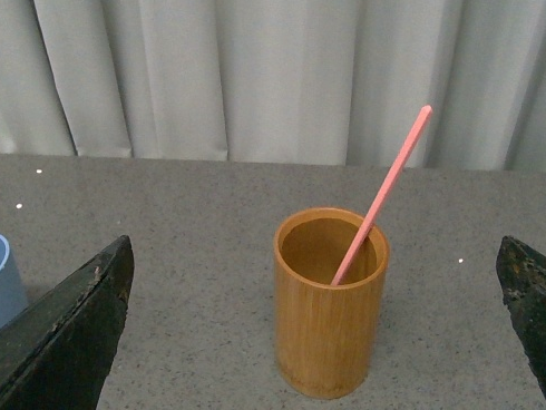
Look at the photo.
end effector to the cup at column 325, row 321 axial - 12.4cm.
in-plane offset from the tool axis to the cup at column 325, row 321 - Right 2.9cm, down 18.1cm.
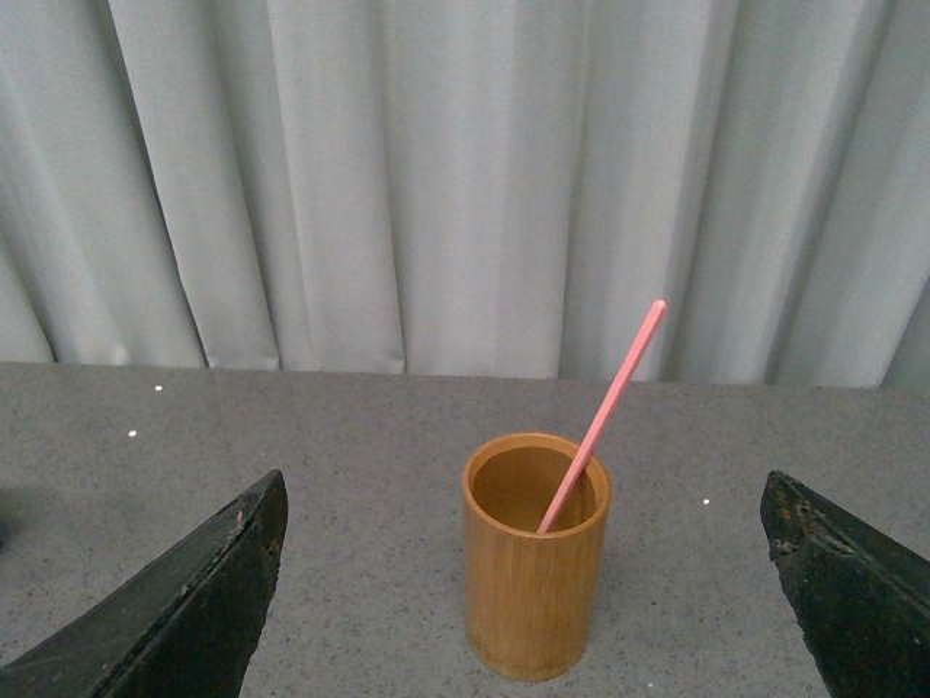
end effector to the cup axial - 12.6cm.
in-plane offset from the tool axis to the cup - Right 2.6cm, down 18.3cm.
